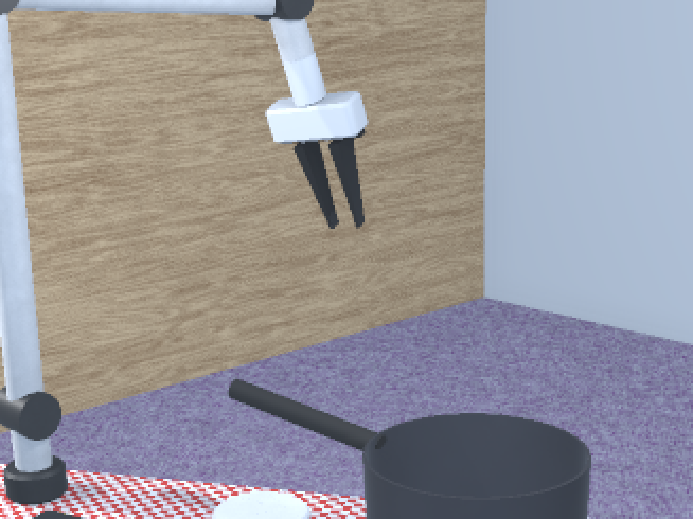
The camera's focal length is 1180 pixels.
- please estimate depth for point <418, 462>
Options: 668 millimetres | 1161 millimetres
- 1161 millimetres
- Tell me the distance from the viewpoint to point <363, 437>.
Options: 1671 millimetres | 1118 millimetres
- 1118 millimetres
- What's the camera's distance to point <526, 477>?
Options: 1156 millimetres | 2036 millimetres
- 1156 millimetres
- How much distance separates the camera from point <189, 509>?
Options: 427 millimetres | 724 millimetres | 1230 millimetres
- 1230 millimetres
